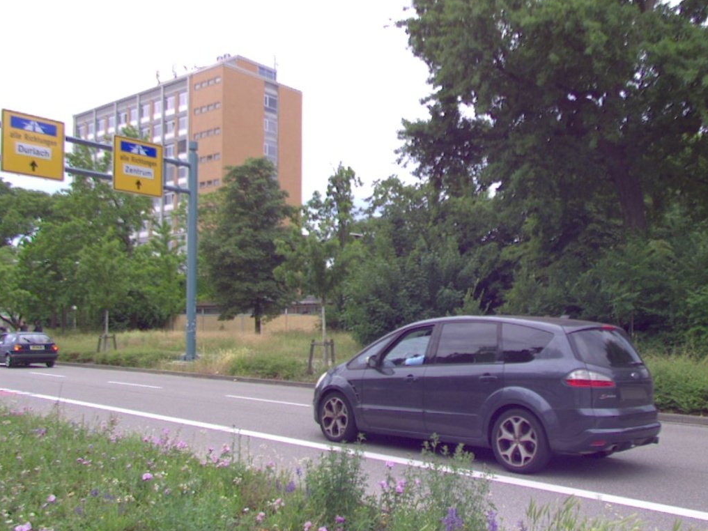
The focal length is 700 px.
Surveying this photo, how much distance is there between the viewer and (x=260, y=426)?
423 inches

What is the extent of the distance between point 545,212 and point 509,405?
1475 cm

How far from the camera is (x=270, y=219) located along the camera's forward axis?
143 ft

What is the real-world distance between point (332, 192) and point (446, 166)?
68.5 ft

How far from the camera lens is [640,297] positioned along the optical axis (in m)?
19.0

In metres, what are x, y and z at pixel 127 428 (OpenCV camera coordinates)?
(-3.22, 2.28, 10.25)

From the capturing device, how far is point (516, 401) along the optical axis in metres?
6.91

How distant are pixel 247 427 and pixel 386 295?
19134 millimetres

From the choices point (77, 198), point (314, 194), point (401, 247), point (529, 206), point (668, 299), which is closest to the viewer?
point (668, 299)

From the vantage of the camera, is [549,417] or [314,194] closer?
[549,417]

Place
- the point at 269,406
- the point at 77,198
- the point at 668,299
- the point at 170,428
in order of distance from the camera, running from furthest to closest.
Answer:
the point at 77,198 > the point at 668,299 > the point at 269,406 > the point at 170,428

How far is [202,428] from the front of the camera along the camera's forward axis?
410 inches

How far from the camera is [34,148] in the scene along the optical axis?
21412 mm

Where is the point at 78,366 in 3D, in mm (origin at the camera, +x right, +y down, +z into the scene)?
(-11404, 4138, 30121)

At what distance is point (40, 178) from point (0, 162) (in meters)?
1.08

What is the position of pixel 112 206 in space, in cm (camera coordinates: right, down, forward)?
(-1788, -422, 5452)

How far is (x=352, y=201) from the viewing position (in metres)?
45.6

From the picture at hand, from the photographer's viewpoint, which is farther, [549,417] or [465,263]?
[465,263]

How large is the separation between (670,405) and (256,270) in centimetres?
3614

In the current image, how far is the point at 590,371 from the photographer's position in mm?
6381

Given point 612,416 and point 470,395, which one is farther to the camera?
point 470,395

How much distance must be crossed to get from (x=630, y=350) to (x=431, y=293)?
2565cm

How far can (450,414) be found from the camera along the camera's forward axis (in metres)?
7.54
